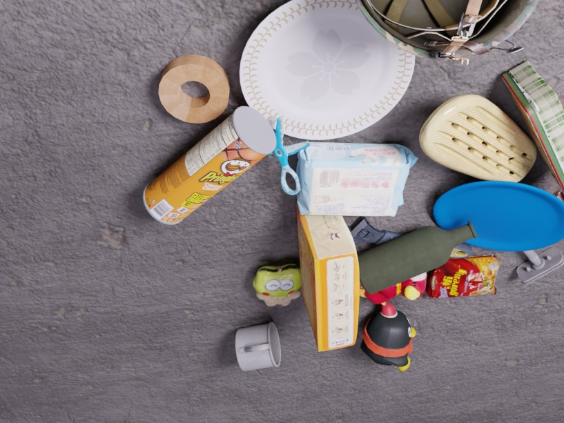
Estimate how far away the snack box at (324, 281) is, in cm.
102.0
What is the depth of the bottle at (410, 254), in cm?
106.1
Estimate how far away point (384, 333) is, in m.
1.157
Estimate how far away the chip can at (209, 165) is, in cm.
91.0
